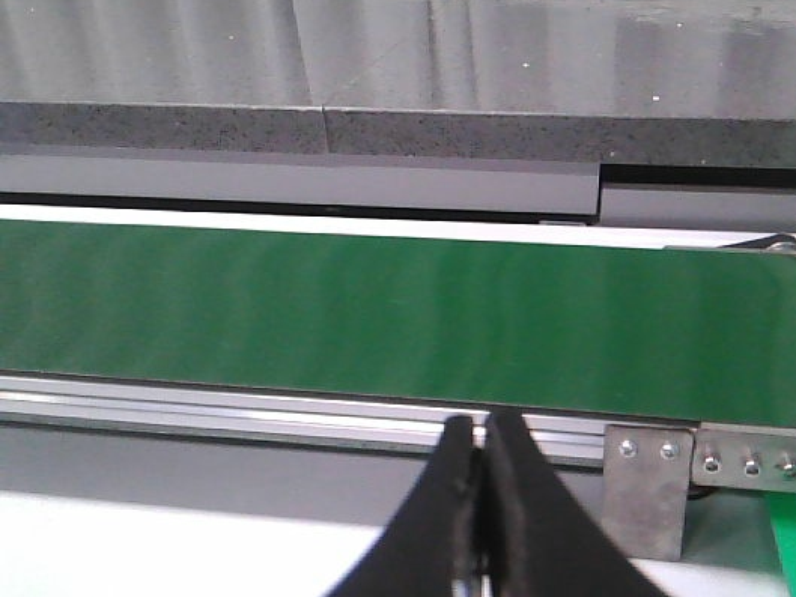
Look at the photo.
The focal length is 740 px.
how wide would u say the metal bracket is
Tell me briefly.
About 33 millimetres.

